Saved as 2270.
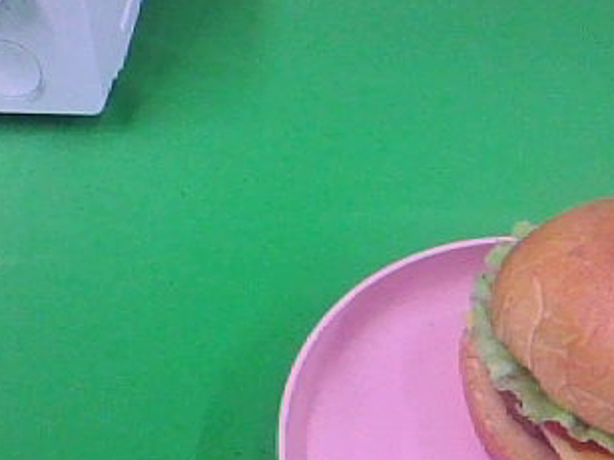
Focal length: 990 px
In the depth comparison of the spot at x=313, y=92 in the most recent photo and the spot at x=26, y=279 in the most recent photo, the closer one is the spot at x=26, y=279 in the most recent photo.
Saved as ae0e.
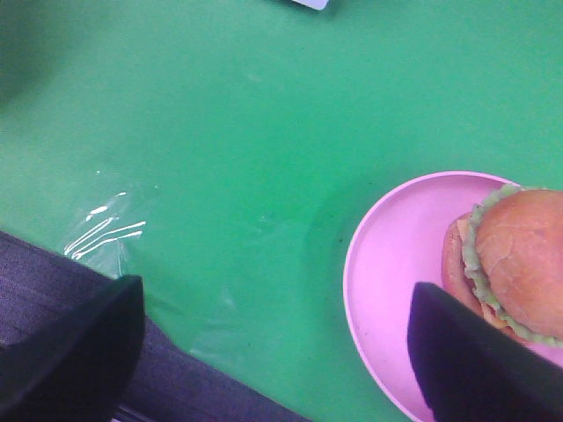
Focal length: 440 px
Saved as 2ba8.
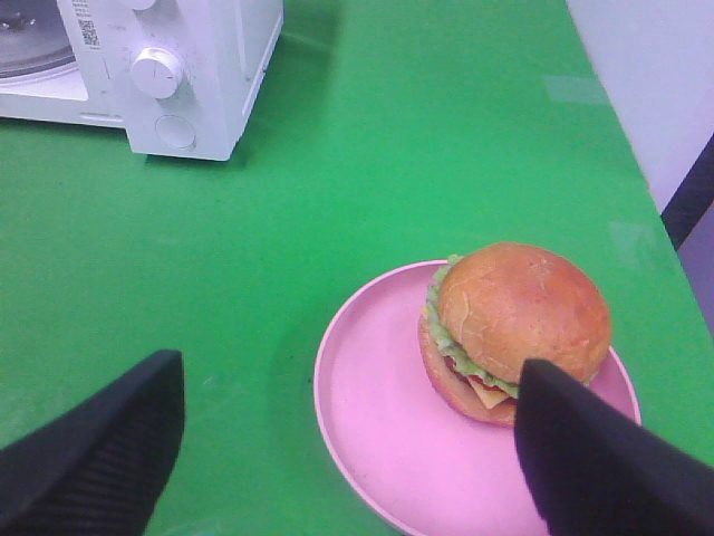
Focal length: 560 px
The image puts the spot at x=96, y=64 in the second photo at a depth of 16.6 inches.
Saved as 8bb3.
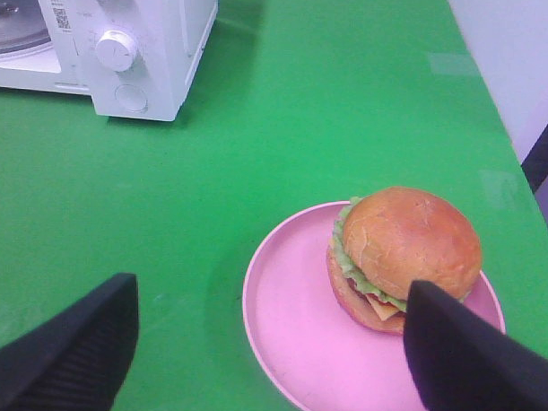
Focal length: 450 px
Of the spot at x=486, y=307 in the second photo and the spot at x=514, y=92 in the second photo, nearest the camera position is the spot at x=486, y=307 in the second photo.
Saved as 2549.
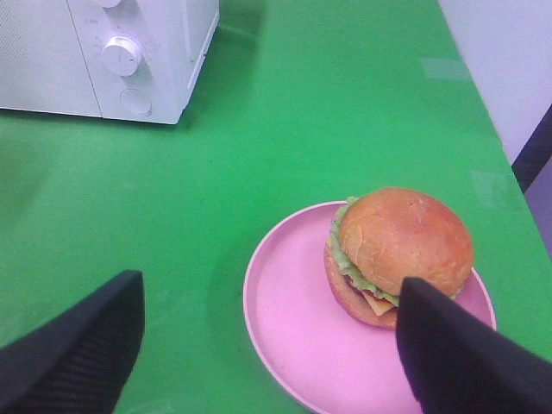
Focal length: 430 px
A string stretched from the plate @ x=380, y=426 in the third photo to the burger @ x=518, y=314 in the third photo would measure 4.8 inches.
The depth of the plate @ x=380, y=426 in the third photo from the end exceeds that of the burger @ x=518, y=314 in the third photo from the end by 2.2 inches.
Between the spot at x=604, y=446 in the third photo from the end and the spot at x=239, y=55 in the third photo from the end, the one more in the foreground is the spot at x=604, y=446 in the third photo from the end.
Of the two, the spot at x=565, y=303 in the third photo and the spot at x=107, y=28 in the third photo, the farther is the spot at x=107, y=28 in the third photo.
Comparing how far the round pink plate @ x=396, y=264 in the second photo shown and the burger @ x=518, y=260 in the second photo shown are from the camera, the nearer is the burger.
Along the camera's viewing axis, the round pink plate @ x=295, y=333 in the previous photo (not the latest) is 14.6 inches out.
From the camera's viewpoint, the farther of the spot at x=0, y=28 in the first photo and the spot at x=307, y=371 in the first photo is the spot at x=0, y=28 in the first photo.
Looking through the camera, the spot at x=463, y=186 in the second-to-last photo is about 19.3 inches away.
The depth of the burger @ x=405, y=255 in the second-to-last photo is 12.3 inches.
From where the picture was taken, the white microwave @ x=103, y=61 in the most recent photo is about 17.3 inches away.
